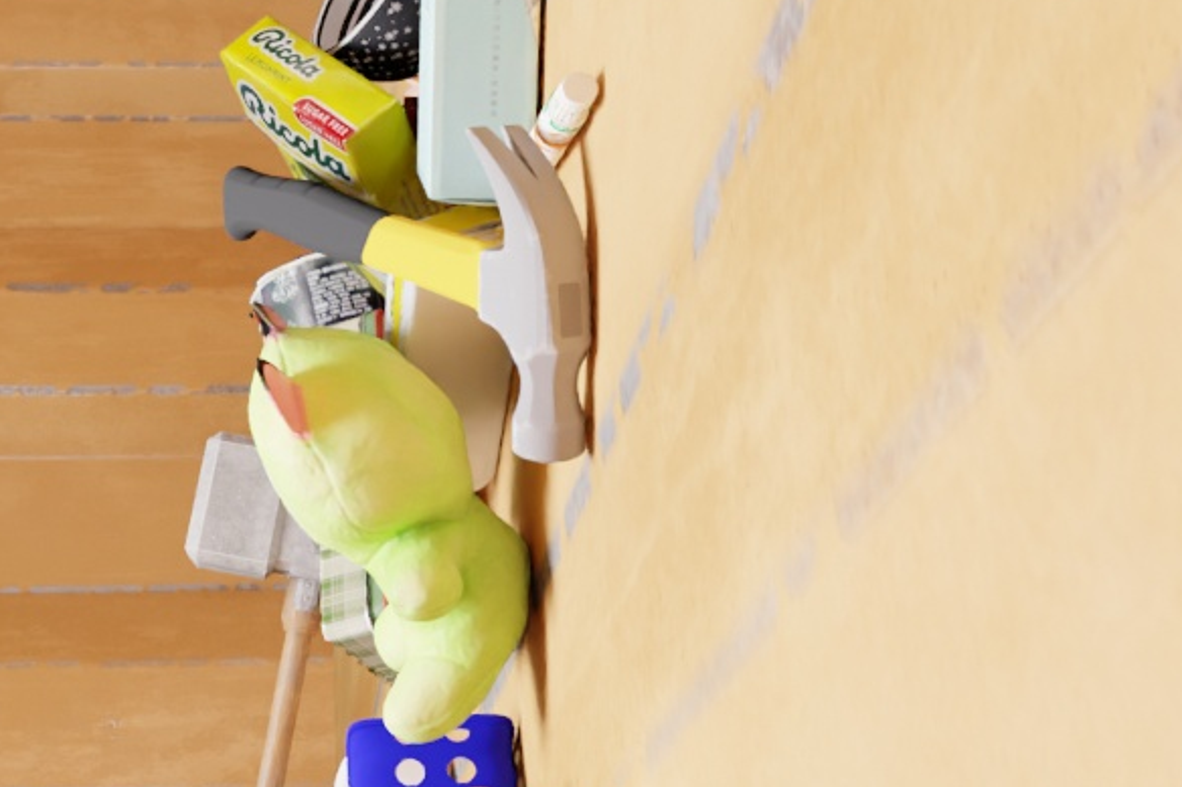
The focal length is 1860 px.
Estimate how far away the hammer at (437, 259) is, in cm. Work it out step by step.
Opposite edges: (229, 171), (585, 446)
Physical size parallel to the image plane ≈ 20.7 cm
Size in pixels = sqrt((585 - 229)^2 + (446 - 171)^2) = 450 px
Depth = focal length * physical size / size in pixels = 1860 * 20.7 / 450 = 85.6 cm
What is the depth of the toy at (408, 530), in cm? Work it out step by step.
Opposite edges: (272, 321), (461, 722)
Physical size parallel to the image plane ≈ 20.9 cm
Size in pixels = sqrt((461 - 272)^2 + (722 - 321)^2) = 443 px
Depth = focal length * physical size / size in pixels = 1860 * 20.9 / 443 = 87.8 cm
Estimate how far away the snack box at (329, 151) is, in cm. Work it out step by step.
Opposite edges: (312, 43), (314, 252)
Physical size parallel to the image plane ≈ 11.3 cm
Size in pixels = sqrt((314 - 312)^2 + (252 - 43)^2) = 209 px
Depth = focal length * physical size / size in pixels = 1860 * 11.3 / 209 = 100.6 cm
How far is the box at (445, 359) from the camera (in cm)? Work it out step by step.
Opposite edges: (454, 207), (477, 491)
Physical size parallel to the image plane ≈ 14.4 cm
Size in pixels = sqrt((477 - 454)^2 + (491 - 207)^2) = 285 px
Depth = focal length * physical size / size in pixels = 1860 * 14.4 / 285 = 94.0 cm
